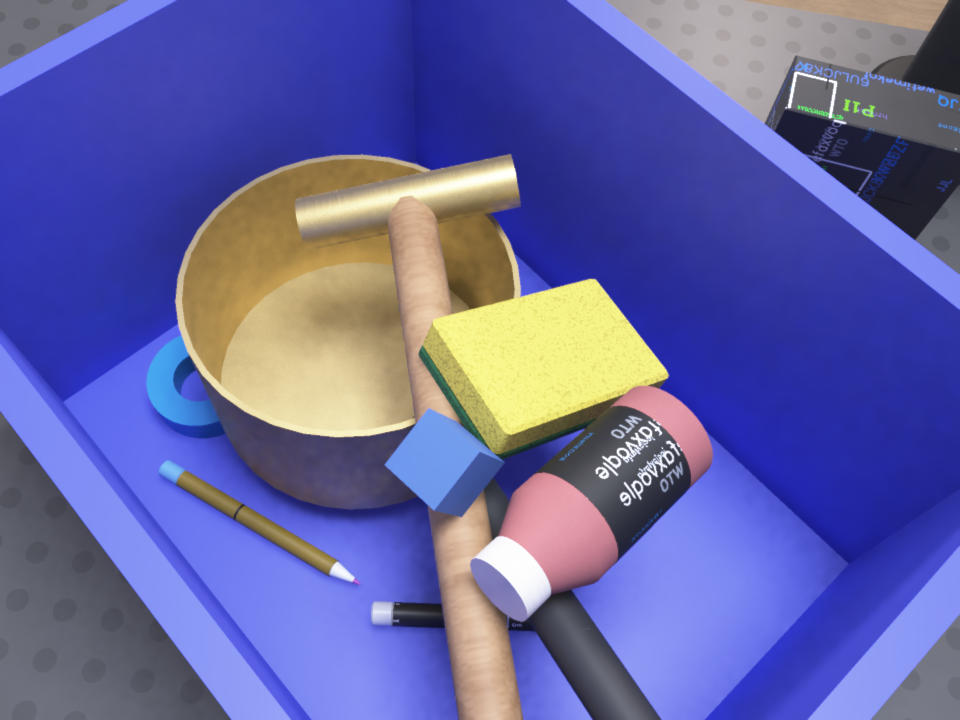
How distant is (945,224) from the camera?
64.8cm

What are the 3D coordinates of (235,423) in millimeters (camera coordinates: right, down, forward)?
(-119, 31, 460)

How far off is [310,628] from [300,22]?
315 mm

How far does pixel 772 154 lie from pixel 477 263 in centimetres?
19.4

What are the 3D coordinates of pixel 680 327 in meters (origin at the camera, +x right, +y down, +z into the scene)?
(0.110, -0.018, 0.517)

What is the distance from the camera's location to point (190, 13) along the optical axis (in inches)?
16.68

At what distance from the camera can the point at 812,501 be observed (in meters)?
0.522

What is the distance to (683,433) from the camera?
1.241 ft

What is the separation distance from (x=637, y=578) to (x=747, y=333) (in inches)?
5.97

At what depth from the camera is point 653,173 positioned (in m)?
0.451

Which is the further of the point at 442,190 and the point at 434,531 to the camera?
the point at 442,190

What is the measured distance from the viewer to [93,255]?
489 millimetres

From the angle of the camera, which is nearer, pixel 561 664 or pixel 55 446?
pixel 55 446

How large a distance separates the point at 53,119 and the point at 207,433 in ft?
0.661

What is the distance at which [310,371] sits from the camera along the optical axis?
1.799 ft

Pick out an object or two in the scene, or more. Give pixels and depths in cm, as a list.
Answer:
- pot [348, 368]: 55.1 cm
- pen [255, 521]: 52.1 cm

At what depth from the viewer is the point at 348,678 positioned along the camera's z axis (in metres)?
0.495

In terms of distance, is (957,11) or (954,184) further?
(957,11)
